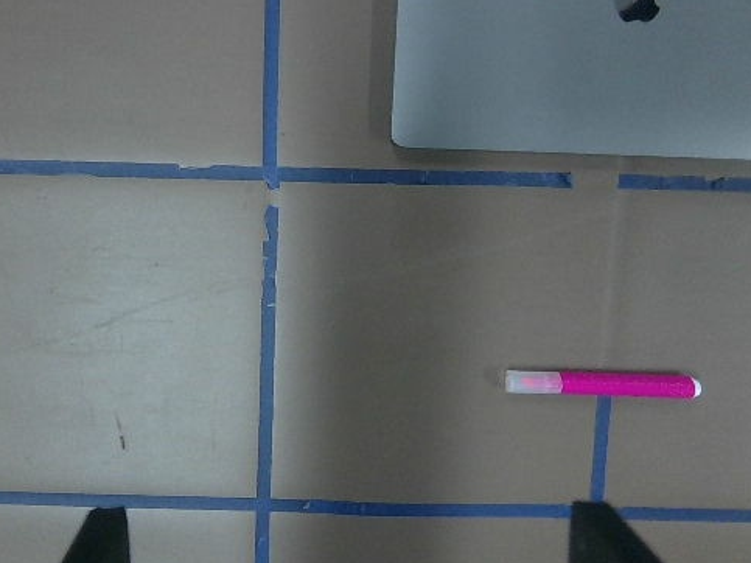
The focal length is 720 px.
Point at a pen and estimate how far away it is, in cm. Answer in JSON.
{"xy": [599, 386], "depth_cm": 50.4}
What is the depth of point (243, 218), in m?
0.501
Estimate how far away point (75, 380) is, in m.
0.518
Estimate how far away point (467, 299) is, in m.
0.508
